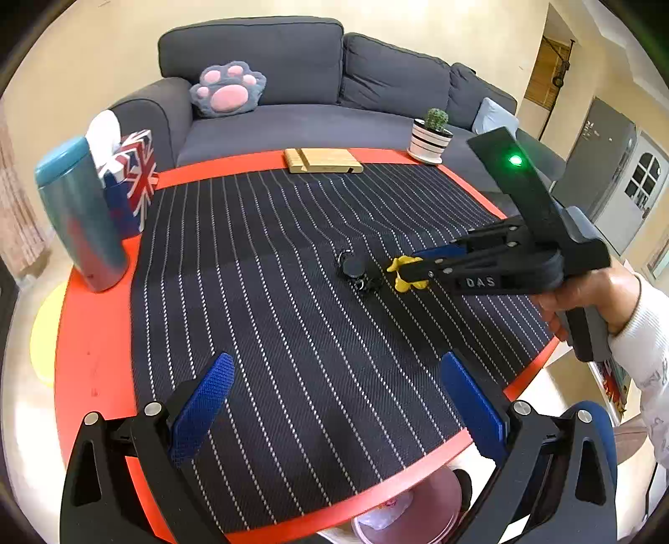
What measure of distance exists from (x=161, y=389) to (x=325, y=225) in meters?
0.25

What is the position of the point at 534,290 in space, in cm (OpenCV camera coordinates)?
(11.7, 0.4, 12.0)

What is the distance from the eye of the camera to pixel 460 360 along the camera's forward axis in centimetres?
9.5

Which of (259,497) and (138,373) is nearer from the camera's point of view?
(259,497)

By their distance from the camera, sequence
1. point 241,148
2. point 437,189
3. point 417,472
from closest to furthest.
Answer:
point 417,472
point 437,189
point 241,148

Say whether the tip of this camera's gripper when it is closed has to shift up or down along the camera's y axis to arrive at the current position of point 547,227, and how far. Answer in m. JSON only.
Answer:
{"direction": "up", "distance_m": 0.068}

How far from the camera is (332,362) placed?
7.82 inches

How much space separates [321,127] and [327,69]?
0.48 m

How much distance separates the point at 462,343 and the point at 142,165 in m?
0.45

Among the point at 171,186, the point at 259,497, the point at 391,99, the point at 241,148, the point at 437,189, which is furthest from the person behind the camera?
the point at 391,99

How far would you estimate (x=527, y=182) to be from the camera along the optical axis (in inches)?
4.25

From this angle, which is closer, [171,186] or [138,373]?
[138,373]

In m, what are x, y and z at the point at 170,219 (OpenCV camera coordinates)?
(-0.215, -0.083, 0.275)

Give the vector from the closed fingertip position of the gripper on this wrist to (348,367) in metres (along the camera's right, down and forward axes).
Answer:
(0.009, 0.032, 0.068)

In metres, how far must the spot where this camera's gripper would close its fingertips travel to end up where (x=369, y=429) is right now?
0.08

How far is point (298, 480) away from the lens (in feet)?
0.44

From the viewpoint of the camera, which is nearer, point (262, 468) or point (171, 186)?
point (262, 468)

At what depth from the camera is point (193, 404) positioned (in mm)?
73

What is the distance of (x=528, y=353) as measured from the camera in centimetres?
23.0

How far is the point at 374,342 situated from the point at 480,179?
1.05m

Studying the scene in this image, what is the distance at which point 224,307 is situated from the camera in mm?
213

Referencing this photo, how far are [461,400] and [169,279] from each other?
0.833ft

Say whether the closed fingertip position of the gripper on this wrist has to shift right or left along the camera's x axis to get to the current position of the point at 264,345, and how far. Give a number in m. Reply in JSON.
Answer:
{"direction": "left", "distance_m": 0.058}

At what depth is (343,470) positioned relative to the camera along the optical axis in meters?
0.14

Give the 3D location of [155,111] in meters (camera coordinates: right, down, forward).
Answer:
(-0.410, -0.389, 0.372)

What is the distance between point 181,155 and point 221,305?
0.53 metres

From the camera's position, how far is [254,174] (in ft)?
1.22
